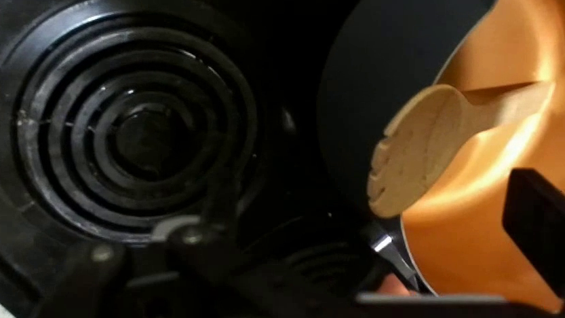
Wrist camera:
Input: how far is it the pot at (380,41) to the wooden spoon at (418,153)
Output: 0.074 metres
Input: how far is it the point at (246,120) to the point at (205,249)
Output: 0.232 metres
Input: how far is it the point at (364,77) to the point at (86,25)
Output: 0.162 metres
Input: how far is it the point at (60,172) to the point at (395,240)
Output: 0.204 metres
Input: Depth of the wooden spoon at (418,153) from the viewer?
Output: 0.240 metres
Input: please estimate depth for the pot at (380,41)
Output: 0.276 metres
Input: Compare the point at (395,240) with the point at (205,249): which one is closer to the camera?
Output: the point at (205,249)
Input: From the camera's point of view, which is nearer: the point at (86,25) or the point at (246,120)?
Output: the point at (86,25)
